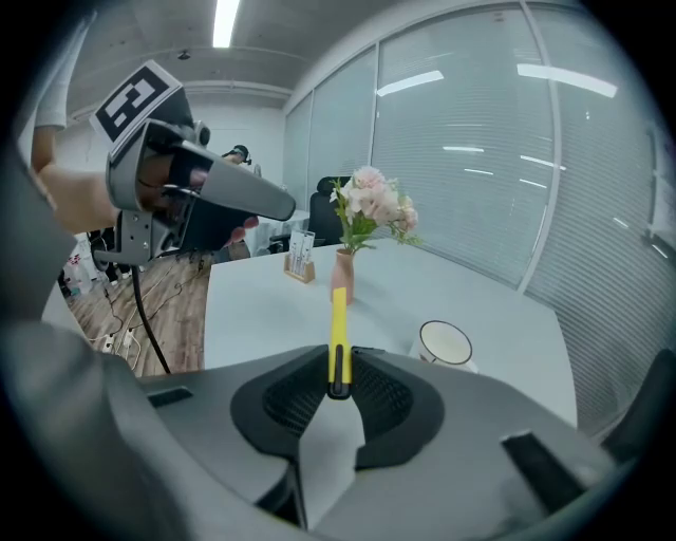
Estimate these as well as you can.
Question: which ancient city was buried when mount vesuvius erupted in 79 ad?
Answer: pompeii (and herculaneum too)

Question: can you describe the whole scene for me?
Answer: it's a wide fisheye view of an office-like room with a white table beside glass partitions with blinds. a gripper in the foreground is holding something thin and yellow, and a second gripper device with a black and white marker is held up on the left. pale pink flowers in a vase, a small wooden holder and a white mug sit on the table.

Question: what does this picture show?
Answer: a gripper holds a slim yellow and black object over a white table with a vase of flowers and a mug, while someone holds another gripper device on the left.

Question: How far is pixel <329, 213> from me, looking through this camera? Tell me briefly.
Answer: Close to 1.333m.

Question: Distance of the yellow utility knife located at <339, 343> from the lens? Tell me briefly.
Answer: Approximately 0.118m.

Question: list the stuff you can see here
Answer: two gripper devices, a thin yellow and black object, a white table, a vase of pink flowers, a wooden holder with a card, a white mug, a black chair, glass partitions and ceiling lights.

